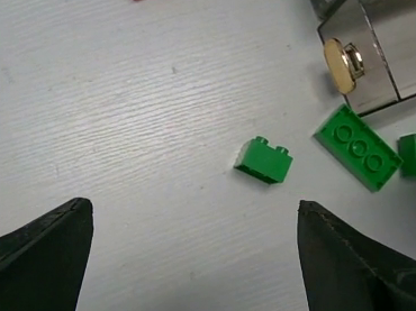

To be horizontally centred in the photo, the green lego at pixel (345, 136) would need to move left.
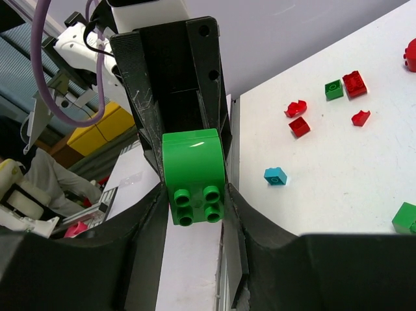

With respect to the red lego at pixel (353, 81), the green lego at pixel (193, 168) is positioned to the left in the frame.
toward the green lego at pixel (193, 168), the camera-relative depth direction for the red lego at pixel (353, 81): closer
